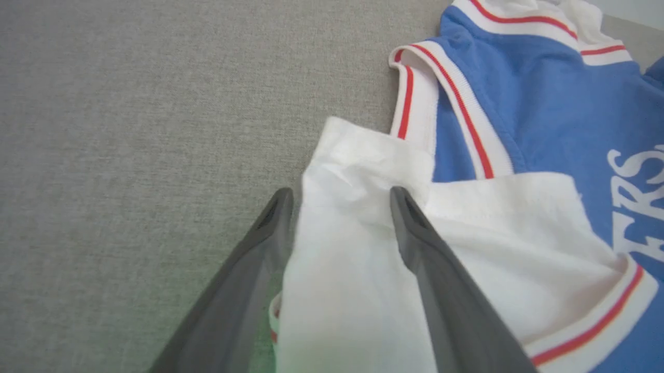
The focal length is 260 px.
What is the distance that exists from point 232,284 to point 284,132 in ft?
0.27

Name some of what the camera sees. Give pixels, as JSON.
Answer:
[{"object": "white sleeve", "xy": [352, 206]}]

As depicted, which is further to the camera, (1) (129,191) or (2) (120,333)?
(1) (129,191)

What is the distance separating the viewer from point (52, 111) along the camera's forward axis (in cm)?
12.6

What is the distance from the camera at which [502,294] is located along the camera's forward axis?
0.10m

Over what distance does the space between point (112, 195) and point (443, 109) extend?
0.17 m

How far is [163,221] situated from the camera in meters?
0.11

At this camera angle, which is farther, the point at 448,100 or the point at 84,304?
the point at 448,100

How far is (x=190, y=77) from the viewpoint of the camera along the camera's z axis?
14.2cm

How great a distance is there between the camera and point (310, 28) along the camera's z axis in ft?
0.56

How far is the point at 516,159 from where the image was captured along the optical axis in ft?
0.42

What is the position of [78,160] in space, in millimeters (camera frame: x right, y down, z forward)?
(-119, -8, 115)

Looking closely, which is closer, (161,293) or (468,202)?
(161,293)

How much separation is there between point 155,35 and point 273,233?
0.16 meters

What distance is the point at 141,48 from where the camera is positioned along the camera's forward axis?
0.15 metres

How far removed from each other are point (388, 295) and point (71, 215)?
5.46 inches

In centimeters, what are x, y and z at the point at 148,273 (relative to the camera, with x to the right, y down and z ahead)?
(-7.2, 3.8, 9.8)

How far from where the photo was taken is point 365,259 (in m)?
0.11
